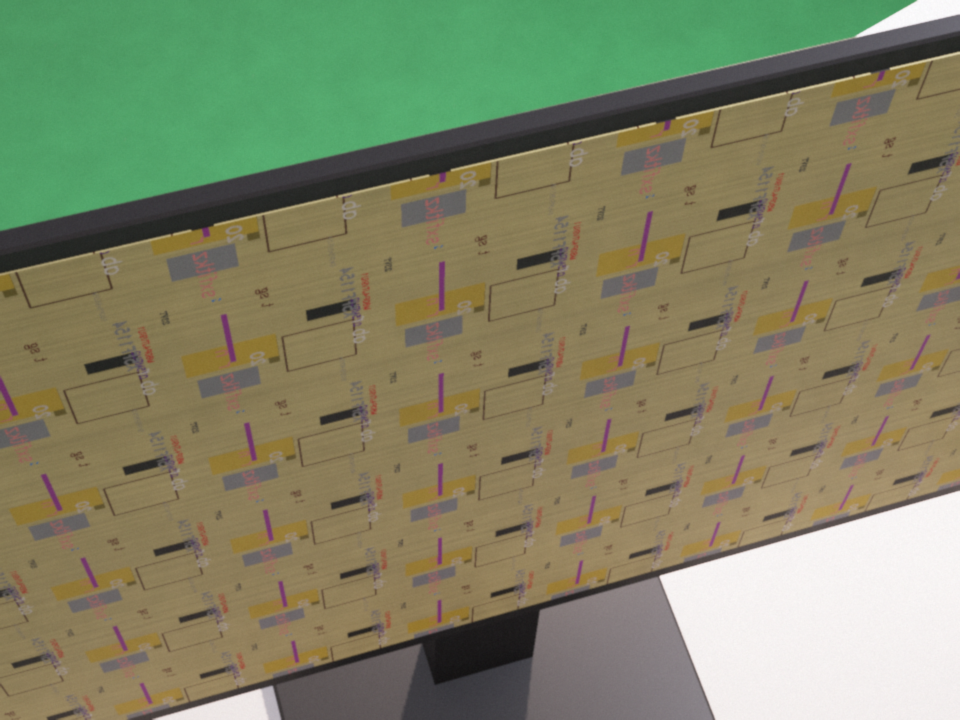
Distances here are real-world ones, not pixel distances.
The direct distance between the spot at pixel [739, 25] and the spot at pixel [233, 309] works out to 73 inches.
Of the spot at pixel [233, 309] and the spot at pixel [361, 602], the camera is closer to the spot at pixel [233, 309].
Checking the spot at pixel [698, 174] against the spot at pixel [739, 25], the farther from the camera turns out to be the spot at pixel [739, 25].
